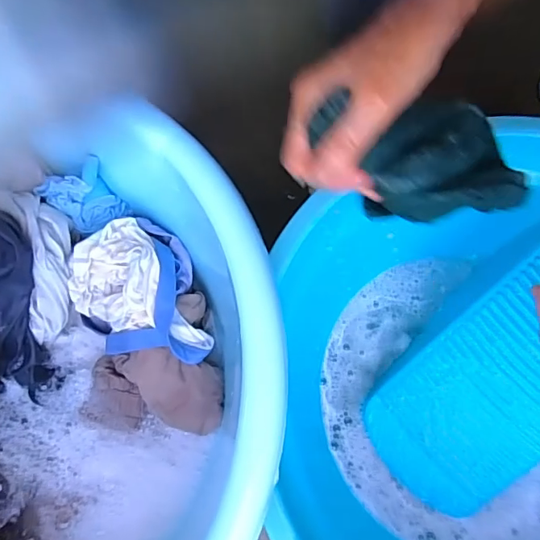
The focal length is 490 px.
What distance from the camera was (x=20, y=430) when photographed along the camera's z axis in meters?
0.517

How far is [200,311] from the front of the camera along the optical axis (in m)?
0.498

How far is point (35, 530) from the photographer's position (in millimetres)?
490

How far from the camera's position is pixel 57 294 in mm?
486

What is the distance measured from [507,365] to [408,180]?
0.927 ft

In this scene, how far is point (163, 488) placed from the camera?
48.2 cm

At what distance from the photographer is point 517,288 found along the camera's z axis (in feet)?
1.593

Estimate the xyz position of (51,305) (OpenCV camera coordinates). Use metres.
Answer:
(-0.219, 0.036, 0.492)

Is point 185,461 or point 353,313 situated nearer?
point 185,461

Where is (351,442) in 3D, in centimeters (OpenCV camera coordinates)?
(8.9, 18.7, 53.1)

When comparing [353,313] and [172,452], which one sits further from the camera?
[353,313]

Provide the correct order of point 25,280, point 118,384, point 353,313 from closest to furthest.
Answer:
1. point 25,280
2. point 118,384
3. point 353,313

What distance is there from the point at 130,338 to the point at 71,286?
0.261 feet

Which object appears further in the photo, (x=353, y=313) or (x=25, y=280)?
(x=353, y=313)

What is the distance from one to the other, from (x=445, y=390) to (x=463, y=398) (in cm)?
1.9

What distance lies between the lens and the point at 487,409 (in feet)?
1.653

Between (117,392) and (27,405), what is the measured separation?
0.102 m

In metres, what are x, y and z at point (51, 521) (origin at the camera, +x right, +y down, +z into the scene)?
(-0.218, 0.252, 0.490)

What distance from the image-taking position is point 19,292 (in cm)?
46.8

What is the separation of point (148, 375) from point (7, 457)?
0.569ft

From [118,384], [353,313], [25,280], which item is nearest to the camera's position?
[25,280]

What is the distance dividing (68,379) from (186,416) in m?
0.143

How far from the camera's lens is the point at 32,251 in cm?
43.9
